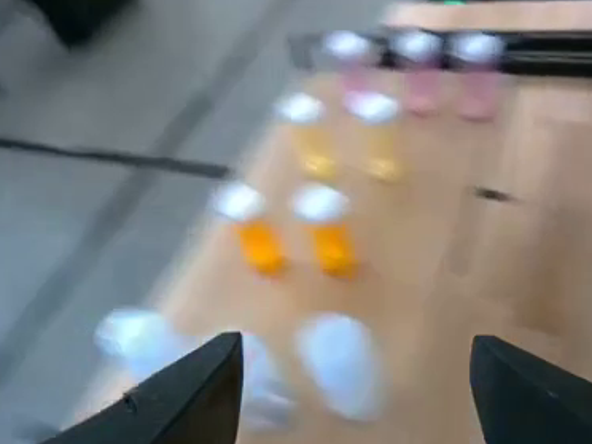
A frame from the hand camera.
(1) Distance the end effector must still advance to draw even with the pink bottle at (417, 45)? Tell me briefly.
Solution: 33 cm ahead.
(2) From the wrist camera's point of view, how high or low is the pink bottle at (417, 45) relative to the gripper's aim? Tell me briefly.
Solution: Approximately 8 cm up.
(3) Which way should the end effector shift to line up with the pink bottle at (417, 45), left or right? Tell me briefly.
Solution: Right for the pink bottle at (417, 45).
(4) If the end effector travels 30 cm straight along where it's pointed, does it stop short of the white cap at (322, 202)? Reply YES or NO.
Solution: NO.
